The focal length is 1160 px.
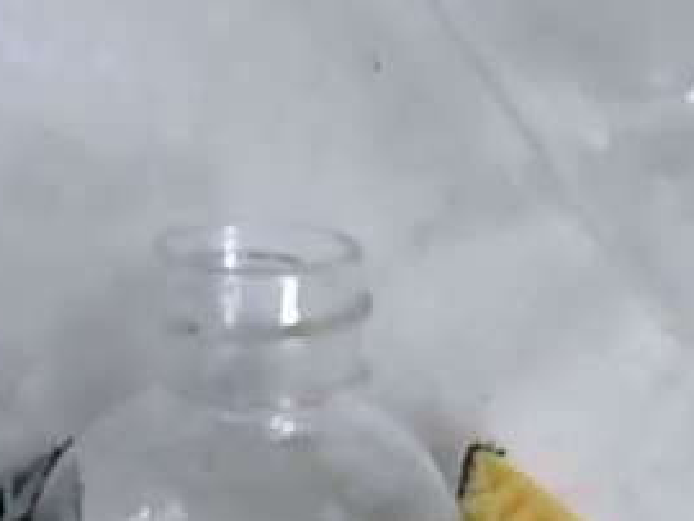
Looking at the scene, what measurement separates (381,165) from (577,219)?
0.023 meters

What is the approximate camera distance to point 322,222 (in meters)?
0.127

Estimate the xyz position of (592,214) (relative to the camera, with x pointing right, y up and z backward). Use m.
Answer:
(0.027, 0.005, -0.131)

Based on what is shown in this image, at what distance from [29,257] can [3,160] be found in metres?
0.011

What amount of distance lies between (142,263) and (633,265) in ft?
0.179

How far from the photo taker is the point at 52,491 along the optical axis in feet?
0.432

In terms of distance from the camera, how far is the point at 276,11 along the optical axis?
118mm

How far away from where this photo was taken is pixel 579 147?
12.9 centimetres

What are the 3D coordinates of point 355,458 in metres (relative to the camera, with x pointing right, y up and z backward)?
(0.001, -0.023, -0.137)

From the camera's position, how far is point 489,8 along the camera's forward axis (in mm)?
122

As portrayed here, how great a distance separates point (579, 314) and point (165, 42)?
0.055 meters

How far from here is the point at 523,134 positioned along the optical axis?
127mm

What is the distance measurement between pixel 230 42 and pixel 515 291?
42 millimetres

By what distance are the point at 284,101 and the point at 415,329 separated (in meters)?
0.030

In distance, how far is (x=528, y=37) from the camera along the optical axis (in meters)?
0.124

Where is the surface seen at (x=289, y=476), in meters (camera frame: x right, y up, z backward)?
(-0.007, -0.025, -0.134)

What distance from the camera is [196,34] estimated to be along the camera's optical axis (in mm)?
118

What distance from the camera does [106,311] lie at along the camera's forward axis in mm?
124
